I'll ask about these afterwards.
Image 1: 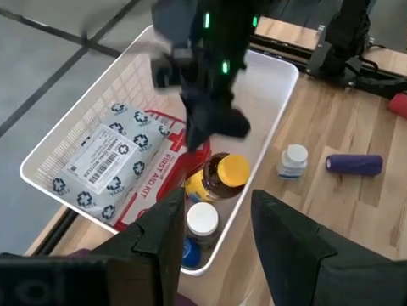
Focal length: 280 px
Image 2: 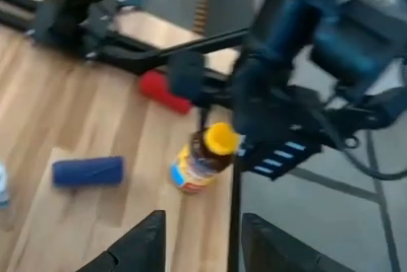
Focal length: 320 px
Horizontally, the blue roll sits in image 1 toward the right.
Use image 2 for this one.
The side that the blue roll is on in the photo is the left.
